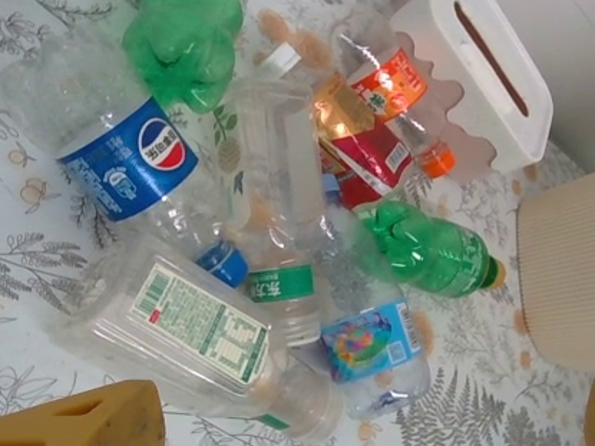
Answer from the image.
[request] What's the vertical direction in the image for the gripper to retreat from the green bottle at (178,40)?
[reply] Down
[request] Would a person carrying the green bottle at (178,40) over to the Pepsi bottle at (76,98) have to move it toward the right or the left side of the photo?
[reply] Left
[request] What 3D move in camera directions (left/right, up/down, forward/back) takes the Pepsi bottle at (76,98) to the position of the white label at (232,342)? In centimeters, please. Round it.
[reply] 7 cm right / 12 cm down / 2 cm forward
